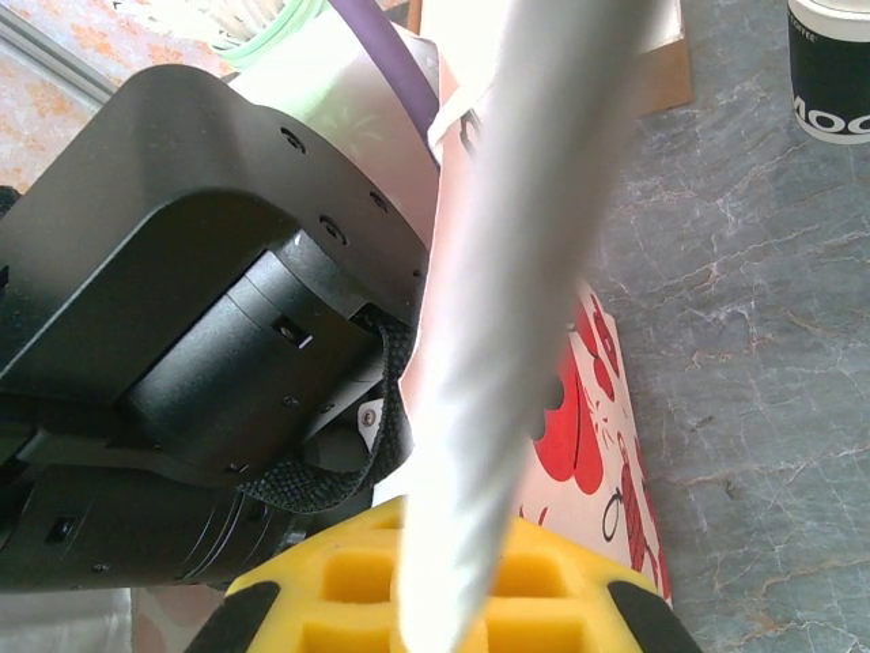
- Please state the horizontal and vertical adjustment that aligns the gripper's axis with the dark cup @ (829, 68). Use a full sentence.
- It's 19.3 centimeters to the right and 7.1 centimeters up in the gripper's frame.
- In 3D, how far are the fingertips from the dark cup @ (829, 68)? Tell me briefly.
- That's about 30.3 centimeters.
